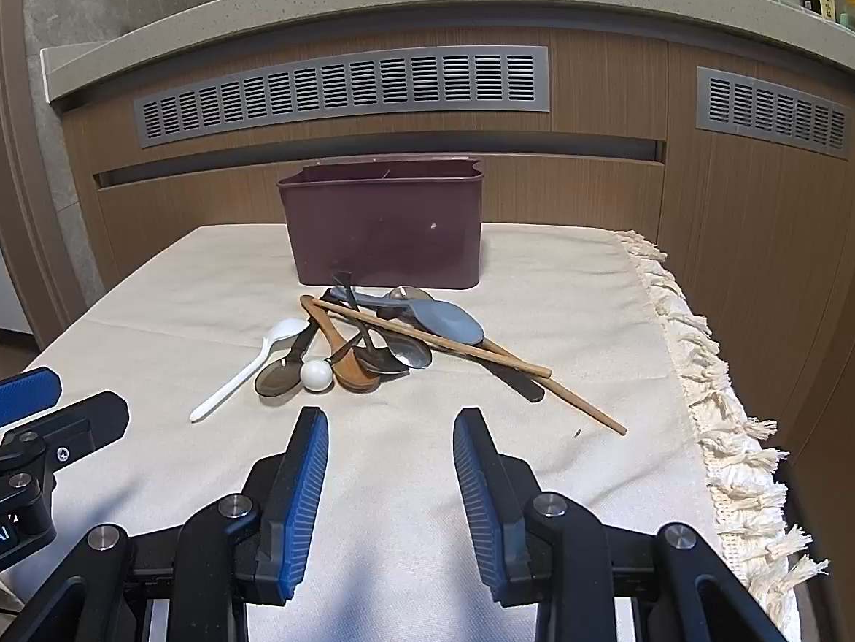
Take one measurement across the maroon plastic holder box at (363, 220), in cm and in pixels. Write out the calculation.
Actual size: about 17.6 cm
Endpoints: (287, 219), (480, 223)
Size in the image = sqrt((480 - 287)^2 + (223 - 219)^2) = 193 px
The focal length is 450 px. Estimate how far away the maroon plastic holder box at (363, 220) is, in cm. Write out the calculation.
Distance from the camera = focal length * actual size / size in the image = 450 * 17.6 / 193 = 41.0 cm
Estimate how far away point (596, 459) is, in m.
0.218
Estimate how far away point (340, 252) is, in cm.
41.2
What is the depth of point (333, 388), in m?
0.297
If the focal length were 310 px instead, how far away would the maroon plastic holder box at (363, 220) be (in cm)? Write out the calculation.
Distance from the camera = focal length * actual size / size in the image = 310 * 17.6 / 193 = 28.3 cm
